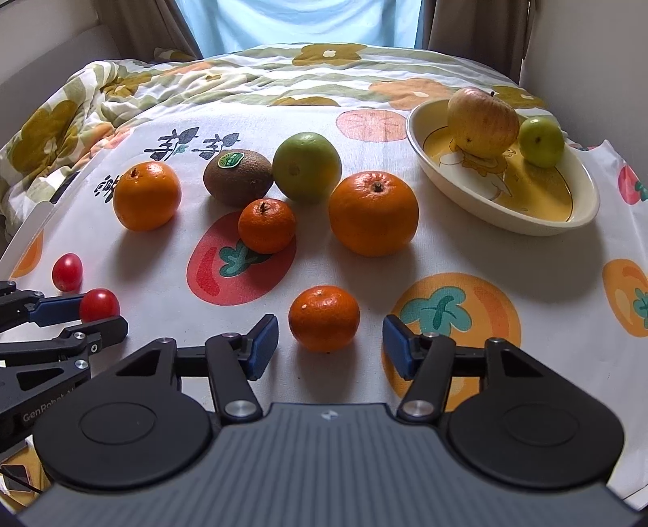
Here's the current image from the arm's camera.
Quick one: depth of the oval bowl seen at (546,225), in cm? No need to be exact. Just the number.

17

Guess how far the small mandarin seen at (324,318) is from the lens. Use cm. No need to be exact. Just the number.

14

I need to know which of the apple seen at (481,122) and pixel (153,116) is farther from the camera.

pixel (153,116)

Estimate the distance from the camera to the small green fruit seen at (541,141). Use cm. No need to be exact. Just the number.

23

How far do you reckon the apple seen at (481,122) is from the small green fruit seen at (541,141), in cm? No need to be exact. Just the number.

8

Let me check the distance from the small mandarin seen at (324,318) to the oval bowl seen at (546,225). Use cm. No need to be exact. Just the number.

16

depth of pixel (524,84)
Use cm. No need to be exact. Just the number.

105

